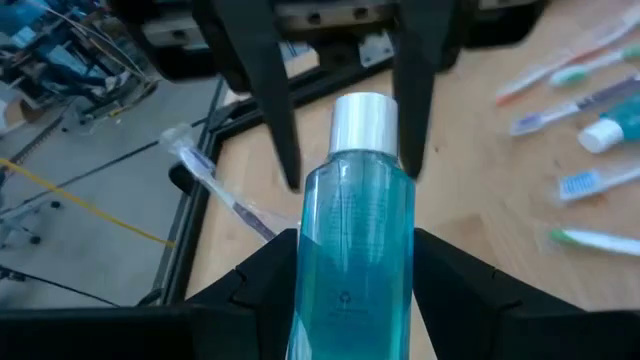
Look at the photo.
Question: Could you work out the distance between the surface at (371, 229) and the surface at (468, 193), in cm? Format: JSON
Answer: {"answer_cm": 26}

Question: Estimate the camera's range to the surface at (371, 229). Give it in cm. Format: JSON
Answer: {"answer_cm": 9}

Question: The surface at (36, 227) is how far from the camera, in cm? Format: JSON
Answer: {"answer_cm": 287}

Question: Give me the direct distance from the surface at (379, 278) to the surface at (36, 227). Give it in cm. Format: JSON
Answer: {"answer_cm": 381}

